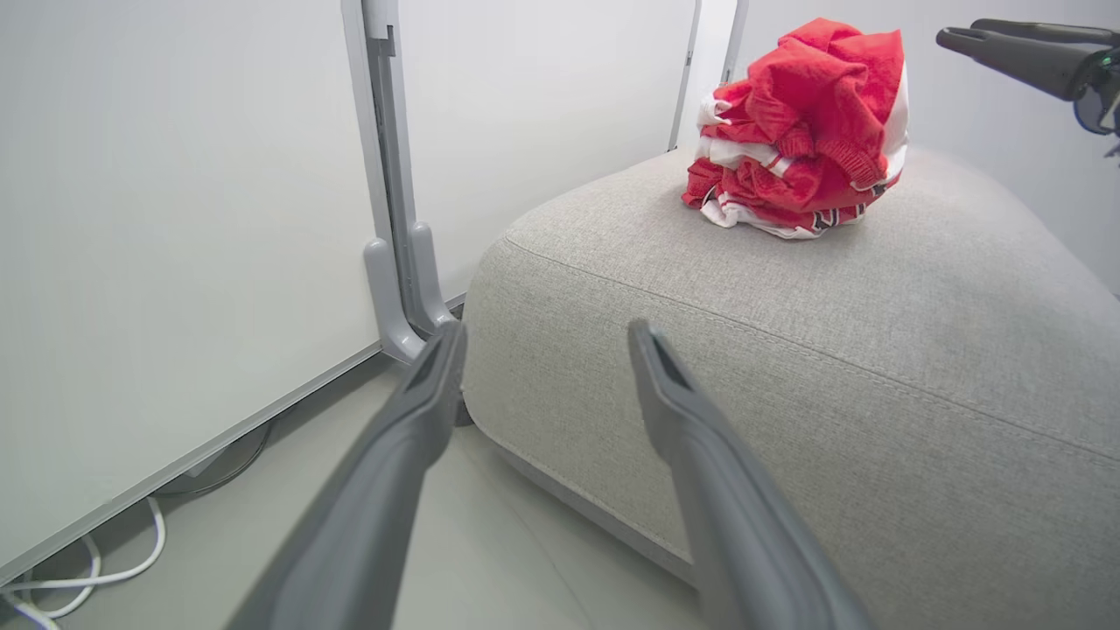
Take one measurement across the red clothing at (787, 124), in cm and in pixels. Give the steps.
Real size ≈ 15.8 cm
Opposite edges: (700, 108), (907, 147)
Size in pixels = √((907 - 700)² + (147 - 108)²) = 211 px
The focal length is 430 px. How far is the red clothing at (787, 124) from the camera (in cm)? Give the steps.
Distance = focal length × real size / size in pixels = 430 × 15.8 / 211 = 32.2 cm
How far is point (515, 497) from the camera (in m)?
0.54
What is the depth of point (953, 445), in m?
0.23
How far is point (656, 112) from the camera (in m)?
1.25
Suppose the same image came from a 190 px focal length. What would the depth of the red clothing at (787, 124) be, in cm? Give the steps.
Distance = focal length × real size / size in pixels = 190 × 15.8 / 211 = 14.2 cm
